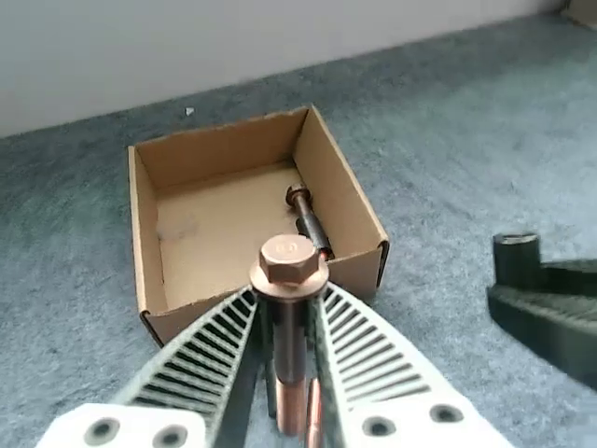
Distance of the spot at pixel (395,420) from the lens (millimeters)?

74 millimeters.

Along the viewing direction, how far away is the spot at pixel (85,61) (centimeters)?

40.0 centimeters.

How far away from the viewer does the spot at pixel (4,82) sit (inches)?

15.3 inches.

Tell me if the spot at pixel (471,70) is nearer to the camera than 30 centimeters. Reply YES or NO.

NO.

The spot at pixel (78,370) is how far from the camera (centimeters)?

26.6 centimeters.

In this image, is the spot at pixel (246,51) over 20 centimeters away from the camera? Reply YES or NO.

YES.

